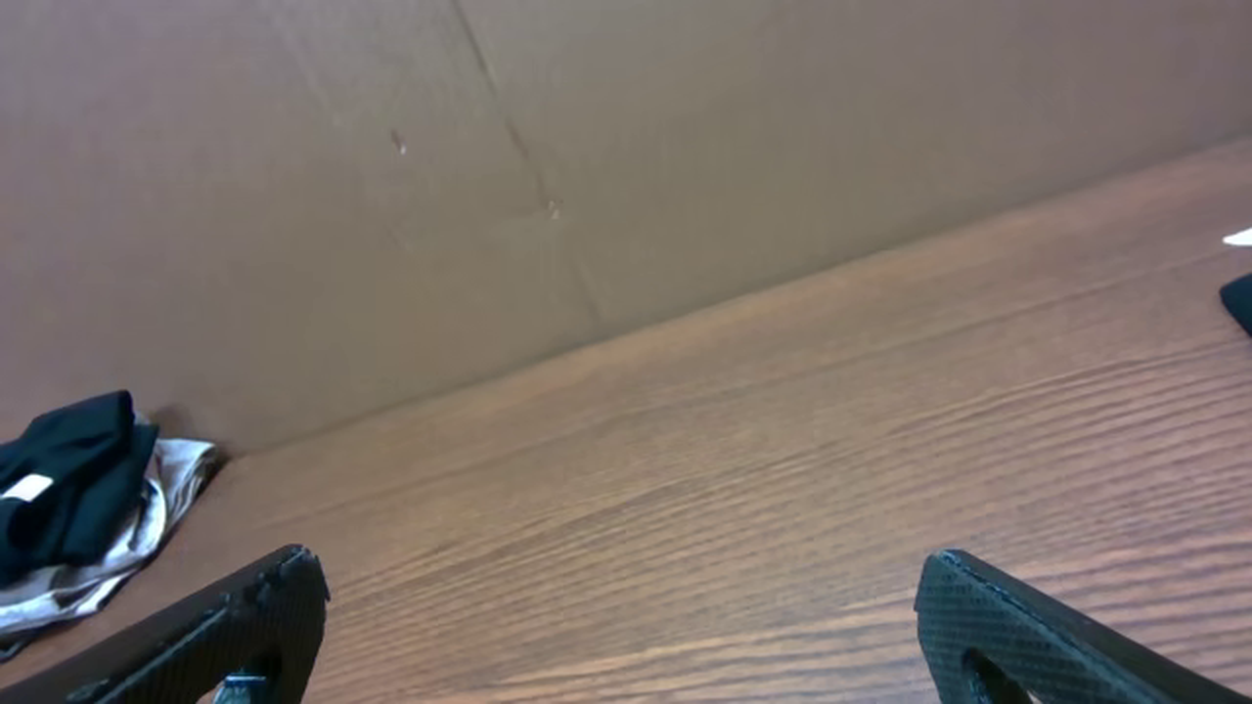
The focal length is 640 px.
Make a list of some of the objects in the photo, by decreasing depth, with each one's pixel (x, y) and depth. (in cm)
- gray fabric cloth: [177, 470]; 68.4 cm
- dark folded cloth: [69, 482]; 56.7 cm
- black object: [1237, 296]; 35.5 cm

